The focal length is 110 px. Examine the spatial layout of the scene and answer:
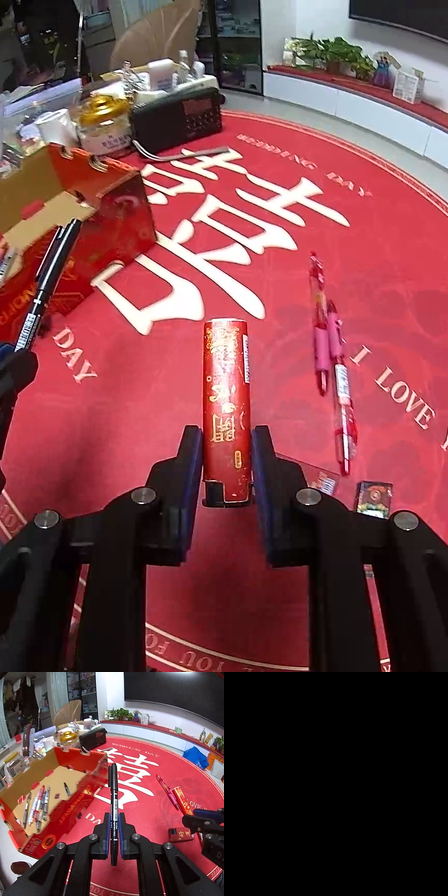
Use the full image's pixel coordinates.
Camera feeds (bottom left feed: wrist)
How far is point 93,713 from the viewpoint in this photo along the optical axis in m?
1.850

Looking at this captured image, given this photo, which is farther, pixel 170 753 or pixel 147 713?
pixel 147 713

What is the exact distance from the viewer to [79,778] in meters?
0.339

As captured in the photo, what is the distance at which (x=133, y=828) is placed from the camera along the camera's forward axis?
91 mm

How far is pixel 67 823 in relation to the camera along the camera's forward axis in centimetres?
19.5

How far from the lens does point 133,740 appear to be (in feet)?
1.917

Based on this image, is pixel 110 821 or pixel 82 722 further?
pixel 82 722

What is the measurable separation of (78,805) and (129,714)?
203.3cm

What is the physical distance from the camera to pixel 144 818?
228mm

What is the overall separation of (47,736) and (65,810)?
0.544 m

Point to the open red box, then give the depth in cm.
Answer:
[75, 796], 19.6 cm

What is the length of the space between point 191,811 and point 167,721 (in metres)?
1.935

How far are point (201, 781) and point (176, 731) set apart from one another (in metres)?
1.495

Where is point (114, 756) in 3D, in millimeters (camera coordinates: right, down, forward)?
(11, -116, 440)

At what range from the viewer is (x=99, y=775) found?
0.871 ft

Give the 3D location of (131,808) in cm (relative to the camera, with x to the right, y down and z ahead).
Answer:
(4.7, 6.0, 25.1)

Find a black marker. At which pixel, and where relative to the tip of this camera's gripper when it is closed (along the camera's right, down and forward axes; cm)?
(114, 803), offset (0.1, -1.8, -0.1)

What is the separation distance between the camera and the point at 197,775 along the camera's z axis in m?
0.344

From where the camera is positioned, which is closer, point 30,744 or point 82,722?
point 30,744
